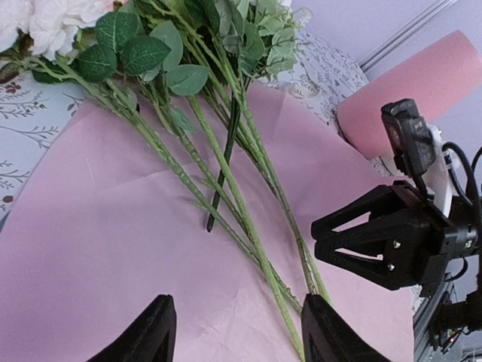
Which way, right or left, must a person slide the paper @ (102, 235) in this image to put it in line with the gripper? right
In which vertical direction, as seen in the image, should the gripper move to get closer to the stem @ (196, 108)? up
In the camera view, which way is the stem @ (196, 108) from the paper @ (102, 235): left or right? right
With respect to the stem @ (196, 108), does the paper @ (102, 235) appear down or up in the frame? down
